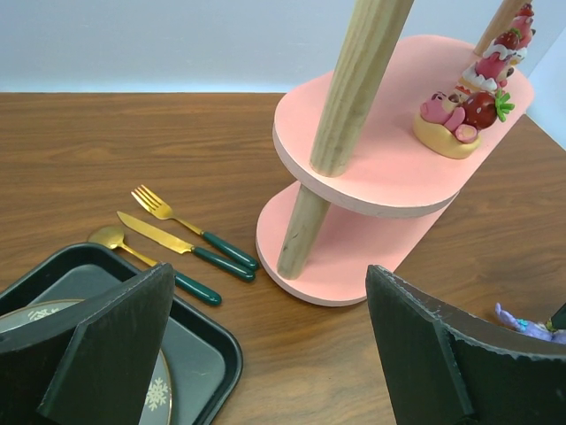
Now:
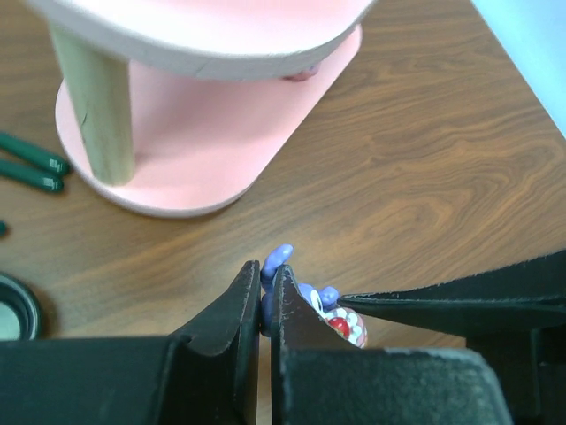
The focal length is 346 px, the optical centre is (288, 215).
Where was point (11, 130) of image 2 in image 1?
[227, 240]
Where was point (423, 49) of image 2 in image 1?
[518, 188]
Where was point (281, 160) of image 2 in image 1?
[400, 272]
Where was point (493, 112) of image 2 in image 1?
out of view
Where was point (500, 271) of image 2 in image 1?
moved
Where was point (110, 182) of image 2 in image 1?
[288, 276]
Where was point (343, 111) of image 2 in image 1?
[449, 237]
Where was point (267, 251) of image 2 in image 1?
hidden
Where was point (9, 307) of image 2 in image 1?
[219, 353]
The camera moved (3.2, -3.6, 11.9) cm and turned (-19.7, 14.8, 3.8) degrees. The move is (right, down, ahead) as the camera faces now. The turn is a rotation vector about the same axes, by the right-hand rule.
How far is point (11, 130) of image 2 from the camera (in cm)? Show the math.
Match in image 1: (227, 240)
Lens distortion: small
With the camera's turn undone = (227, 240) rotated by (19.7, -14.8, -3.8) degrees = (121, 123)
Shift in x = 121 - 11 = 110 px
Pixels from centre = 121 - 288 = -167 px
Depth = (focal length · move right - pixels from centre · move ahead) / shift = (346 · 3.2 - (-167) · 11.9) / 110 = (1107.2 - (-1987.3)) / 110 = 3094.5 / 110 = 28.1 cm
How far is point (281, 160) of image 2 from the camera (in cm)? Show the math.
Match in image 1: (400, 272)
Lens distortion: small
With the camera's turn undone = (400, 272) rotated by (19.7, -14.8, -3.8) degrees = (306, 147)
Shift in x = 306 - 281 = 25 px
Pixels from centre = 306 - 288 = 18 px
Depth = (focal length · move right - pixels from centre · move ahead) / shift = (346 · 3.2 - 18 · 11.9) / 25 = (1107.2 - 214.2) / 25 = 893 / 25 = 35.7 cm
